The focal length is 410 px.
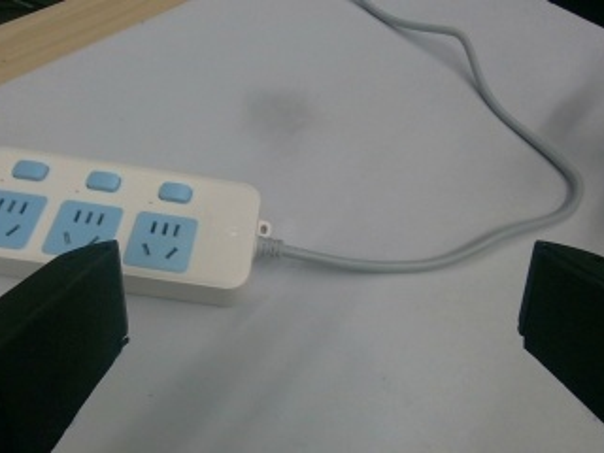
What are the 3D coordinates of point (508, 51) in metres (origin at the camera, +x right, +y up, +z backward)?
(0.210, 0.178, -0.424)

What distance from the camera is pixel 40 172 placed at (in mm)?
228

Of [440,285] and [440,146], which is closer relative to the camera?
[440,285]

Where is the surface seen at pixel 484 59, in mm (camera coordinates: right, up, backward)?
(180, 165, -411)

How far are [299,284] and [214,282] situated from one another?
0.194 feet

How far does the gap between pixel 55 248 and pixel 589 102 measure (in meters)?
0.47

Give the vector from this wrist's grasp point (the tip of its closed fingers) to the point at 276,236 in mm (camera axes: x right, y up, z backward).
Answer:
(-22, 1, -156)

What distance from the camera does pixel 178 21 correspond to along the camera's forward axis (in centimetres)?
36.7

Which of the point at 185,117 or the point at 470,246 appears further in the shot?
the point at 185,117

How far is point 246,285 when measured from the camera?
0.23 metres

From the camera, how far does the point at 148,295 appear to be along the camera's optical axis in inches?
9.08

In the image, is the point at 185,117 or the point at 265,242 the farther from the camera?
the point at 185,117

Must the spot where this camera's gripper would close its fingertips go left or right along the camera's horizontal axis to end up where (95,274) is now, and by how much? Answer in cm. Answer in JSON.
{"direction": "left", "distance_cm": 4.3}

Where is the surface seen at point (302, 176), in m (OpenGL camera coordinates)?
(0.000, 0.036, -0.300)

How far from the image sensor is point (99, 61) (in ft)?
1.07

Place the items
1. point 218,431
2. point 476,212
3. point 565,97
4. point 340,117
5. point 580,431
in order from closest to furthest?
point 218,431, point 580,431, point 476,212, point 340,117, point 565,97

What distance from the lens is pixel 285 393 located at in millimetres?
220

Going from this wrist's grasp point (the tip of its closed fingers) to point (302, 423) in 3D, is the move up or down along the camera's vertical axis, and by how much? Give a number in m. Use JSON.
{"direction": "down", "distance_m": 0.095}

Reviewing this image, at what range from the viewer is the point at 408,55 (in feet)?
1.30

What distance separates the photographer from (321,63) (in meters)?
0.37

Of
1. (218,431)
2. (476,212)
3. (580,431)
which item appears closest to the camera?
(218,431)

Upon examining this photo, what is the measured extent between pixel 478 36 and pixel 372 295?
1.071ft

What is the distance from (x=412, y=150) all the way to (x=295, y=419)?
22.0 centimetres

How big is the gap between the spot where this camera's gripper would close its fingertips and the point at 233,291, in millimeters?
119

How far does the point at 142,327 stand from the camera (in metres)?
0.22

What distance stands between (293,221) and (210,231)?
6.5 cm

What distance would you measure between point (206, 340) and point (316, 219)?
0.11m
